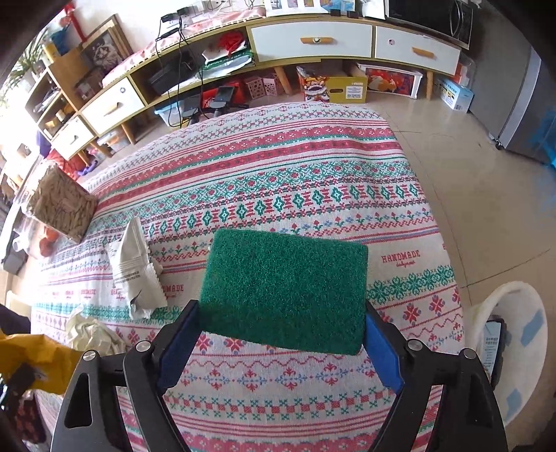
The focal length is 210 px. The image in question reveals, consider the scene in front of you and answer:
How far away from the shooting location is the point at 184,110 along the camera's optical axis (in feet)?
2.440

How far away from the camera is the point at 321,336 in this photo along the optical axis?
95 millimetres

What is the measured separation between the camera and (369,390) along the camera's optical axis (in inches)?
4.77

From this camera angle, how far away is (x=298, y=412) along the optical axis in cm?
12.3

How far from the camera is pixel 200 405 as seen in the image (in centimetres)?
13.2

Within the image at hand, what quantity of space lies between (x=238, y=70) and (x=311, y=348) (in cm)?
93.7

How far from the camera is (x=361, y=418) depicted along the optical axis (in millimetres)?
112

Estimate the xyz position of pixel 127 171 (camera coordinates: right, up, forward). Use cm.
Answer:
(-23.8, 11.4, 25.9)

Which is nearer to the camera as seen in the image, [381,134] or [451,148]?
[381,134]

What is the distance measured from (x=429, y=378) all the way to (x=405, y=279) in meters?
0.116

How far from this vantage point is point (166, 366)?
6.4 cm

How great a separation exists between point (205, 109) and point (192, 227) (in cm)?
79.7

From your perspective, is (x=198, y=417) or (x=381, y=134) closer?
(x=198, y=417)

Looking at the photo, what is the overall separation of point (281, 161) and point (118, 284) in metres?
0.208

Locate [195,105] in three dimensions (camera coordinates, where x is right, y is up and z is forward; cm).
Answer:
(-36.0, 59.9, 72.9)

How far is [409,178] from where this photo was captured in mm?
193

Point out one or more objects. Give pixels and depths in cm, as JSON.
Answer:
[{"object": "green sponge", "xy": [285, 289], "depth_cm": 10.4}]

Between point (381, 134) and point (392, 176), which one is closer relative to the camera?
point (392, 176)
